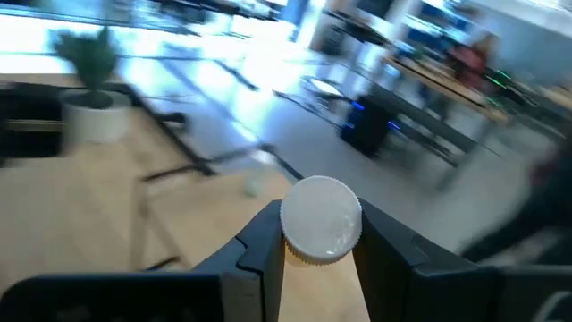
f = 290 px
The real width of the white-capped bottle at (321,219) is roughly 2.5cm.
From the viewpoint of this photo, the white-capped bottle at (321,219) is 8.9cm away.
